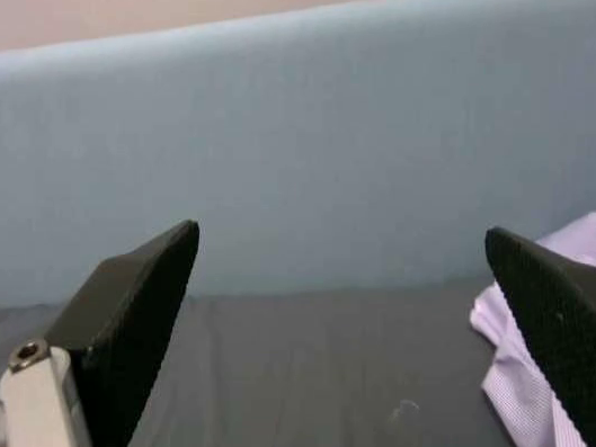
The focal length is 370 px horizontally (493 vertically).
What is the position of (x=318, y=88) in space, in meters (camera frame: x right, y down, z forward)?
(0.034, -0.170, 0.620)

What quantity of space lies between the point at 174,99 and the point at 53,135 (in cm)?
23.8

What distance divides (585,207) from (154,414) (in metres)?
0.729

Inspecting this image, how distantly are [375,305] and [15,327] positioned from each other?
0.674 meters

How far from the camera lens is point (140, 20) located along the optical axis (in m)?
0.742

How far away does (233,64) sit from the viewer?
624 millimetres

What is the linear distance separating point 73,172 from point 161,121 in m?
0.195

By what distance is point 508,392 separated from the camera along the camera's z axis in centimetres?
34.9

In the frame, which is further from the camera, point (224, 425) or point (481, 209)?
point (481, 209)

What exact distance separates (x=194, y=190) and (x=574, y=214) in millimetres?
689

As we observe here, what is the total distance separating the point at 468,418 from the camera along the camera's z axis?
35.7cm

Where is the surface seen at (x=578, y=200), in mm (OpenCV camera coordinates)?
(499, -30, 629)

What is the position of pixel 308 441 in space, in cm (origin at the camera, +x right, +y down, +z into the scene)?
(1.0, 15.8, 34.8)

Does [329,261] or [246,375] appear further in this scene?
[329,261]

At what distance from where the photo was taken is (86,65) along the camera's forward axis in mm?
650

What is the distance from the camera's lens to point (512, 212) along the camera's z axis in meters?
0.644

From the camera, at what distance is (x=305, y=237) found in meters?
0.687

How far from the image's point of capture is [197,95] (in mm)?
643

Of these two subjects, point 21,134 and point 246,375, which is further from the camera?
point 21,134

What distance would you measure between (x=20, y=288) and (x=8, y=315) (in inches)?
1.87

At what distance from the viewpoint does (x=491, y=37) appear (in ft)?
1.906
